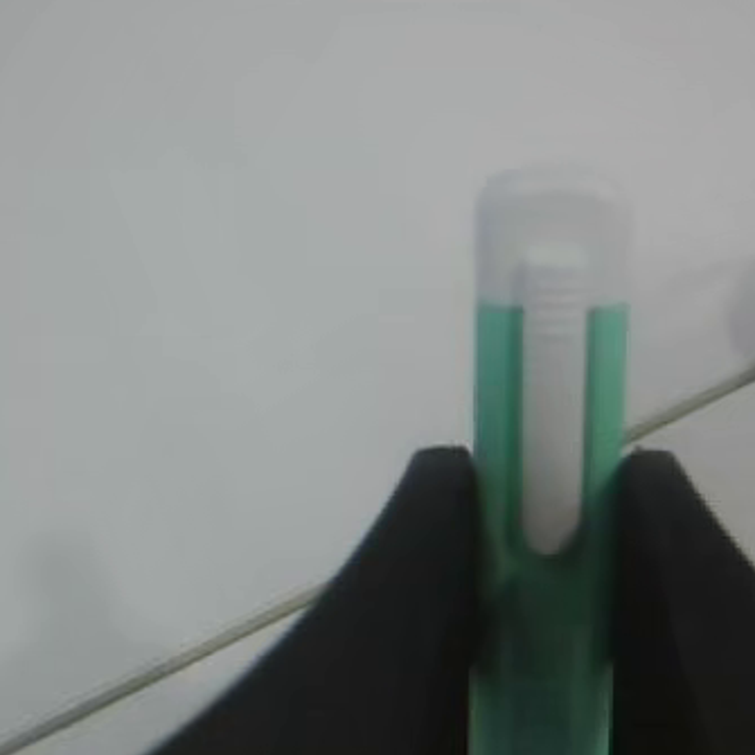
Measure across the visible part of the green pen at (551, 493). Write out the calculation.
Real span ≈ 1.3 cm
Opposite edges: (484, 493), (610, 494)
Span in pixels = √((610 − 484)² + (494 − 493)²) = 126 px
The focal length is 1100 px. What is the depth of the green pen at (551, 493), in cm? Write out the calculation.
Distance = focal length × real span / span in pixels = 1100 × 1.3 / 126 = 11.3 cm
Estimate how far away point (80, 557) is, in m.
0.309
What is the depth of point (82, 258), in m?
0.392
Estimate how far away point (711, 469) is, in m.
0.335
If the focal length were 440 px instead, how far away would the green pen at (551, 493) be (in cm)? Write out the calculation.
Distance = focal length × real span / span in pixels = 440 × 1.3 / 126 = 4.5 cm
